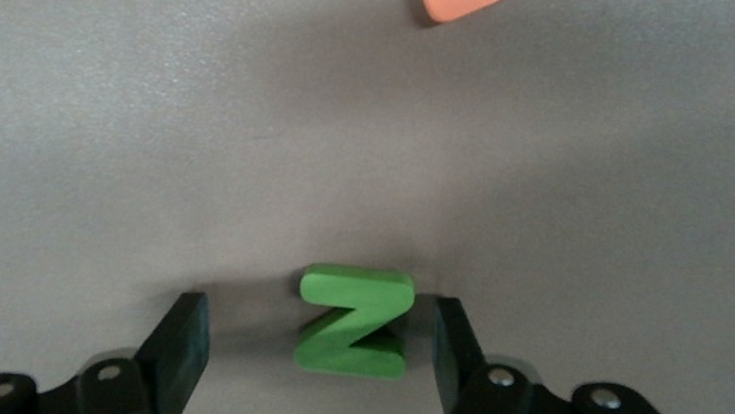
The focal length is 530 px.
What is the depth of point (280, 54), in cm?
14.5
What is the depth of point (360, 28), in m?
0.143
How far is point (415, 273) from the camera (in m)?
0.154
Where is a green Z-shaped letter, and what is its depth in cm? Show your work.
Position in the image: (338, 345)
Opposite edges: (349, 375), (360, 268)
Size in the image = √((360 - 349)² + (375 - 268)²) = 108 px
Real size ≈ 3.1 cm
Distance from the camera = focal length × real size / size in the image = 530 × 3.1 / 108 = 15.2 cm
